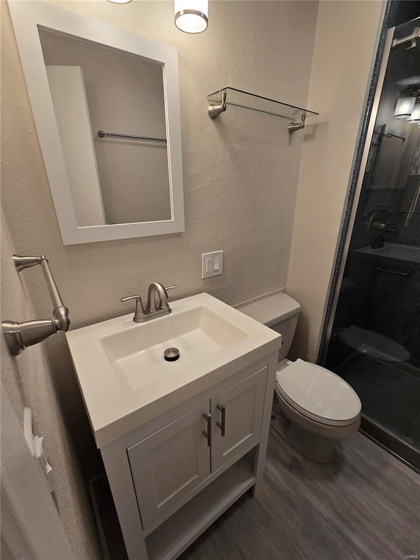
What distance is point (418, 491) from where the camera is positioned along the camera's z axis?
1.22m

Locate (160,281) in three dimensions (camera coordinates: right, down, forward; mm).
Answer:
(-230, 6, 1150)

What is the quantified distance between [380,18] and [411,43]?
18cm

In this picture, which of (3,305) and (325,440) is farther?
(325,440)

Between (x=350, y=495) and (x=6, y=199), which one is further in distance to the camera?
(x=350, y=495)

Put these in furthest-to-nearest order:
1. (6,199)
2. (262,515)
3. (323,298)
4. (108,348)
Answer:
(323,298) > (262,515) > (108,348) > (6,199)

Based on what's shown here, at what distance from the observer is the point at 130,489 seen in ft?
2.30

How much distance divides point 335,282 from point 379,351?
77 centimetres

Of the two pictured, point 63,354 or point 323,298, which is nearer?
point 63,354

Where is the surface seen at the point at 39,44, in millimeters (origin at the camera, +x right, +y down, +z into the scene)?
(-489, -675, 712)

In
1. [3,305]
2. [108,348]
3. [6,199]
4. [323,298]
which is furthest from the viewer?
[323,298]

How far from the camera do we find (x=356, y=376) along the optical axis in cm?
180

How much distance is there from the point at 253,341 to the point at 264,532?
0.91 metres

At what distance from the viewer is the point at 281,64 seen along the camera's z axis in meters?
1.21

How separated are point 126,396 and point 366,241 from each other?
1606 millimetres

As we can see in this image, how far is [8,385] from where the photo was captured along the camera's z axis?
12.0 inches

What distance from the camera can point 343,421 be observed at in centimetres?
114

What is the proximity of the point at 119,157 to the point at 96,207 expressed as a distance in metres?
0.21

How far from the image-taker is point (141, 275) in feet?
3.57

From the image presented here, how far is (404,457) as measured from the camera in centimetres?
136

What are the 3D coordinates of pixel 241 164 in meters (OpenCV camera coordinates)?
(0.15, -0.57, 1.23)

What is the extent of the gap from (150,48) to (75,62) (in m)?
0.26

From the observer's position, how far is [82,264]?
93 centimetres
